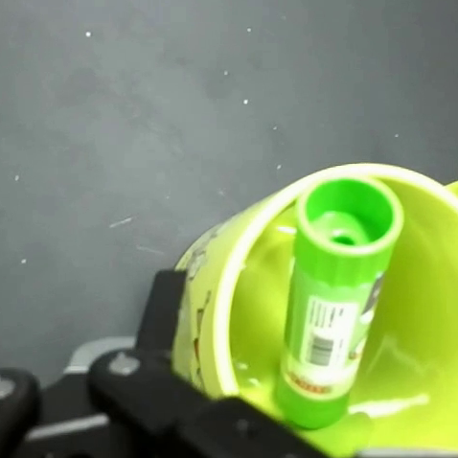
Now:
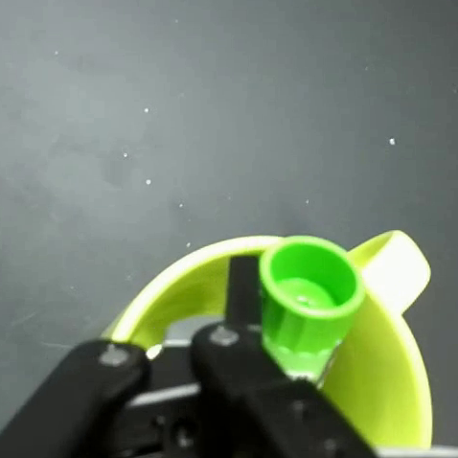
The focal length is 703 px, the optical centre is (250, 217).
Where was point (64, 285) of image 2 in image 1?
[160, 194]
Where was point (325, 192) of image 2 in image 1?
[414, 128]
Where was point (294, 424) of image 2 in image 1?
on the gripper
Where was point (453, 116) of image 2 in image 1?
out of view
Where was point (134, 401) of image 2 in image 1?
on the gripper
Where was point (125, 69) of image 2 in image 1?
out of view
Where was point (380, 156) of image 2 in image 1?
out of view
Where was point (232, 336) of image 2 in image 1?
on the gripper
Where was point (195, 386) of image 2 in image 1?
on the gripper
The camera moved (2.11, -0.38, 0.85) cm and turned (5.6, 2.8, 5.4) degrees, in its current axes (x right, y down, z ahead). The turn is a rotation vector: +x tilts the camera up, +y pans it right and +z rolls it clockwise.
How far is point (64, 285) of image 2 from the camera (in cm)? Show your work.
Same point in image 1: (160, 194)
Lens distortion: small
Corrected for the turn = (160, 194) rotated by (-5.6, -2.8, -5.4) degrees = (126, 273)
Disparity in x = 126 - 64 = 62 px
Pixels from centre = 126 - 250 = -124 px
Depth = (focal length * move right - pixels from centre * move ahead) / disparity = (703 * 2.11 - (-124) * 0.85) / 62 = (1483.33 - (-105.4)) / 62 = 1588.73 / 62 = 25.6 cm
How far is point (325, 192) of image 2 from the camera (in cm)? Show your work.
Same point in image 1: (414, 128)
Lens distortion: small
Corrected for the turn = (414, 128) rotated by (-5.6, -2.8, -5.4) degrees = (371, 184)
Disparity in x = 371 - 325 = 46 px
Pixels from centre = 371 - 250 = 121 px
Depth = (focal length * move right - pixels from centre * move ahead) / disparity = (703 * 2.11 - 121 * 0.85) / 46 = (1483.33 - 102.85) / 46 = 1380.48 / 46 = 30.0 cm
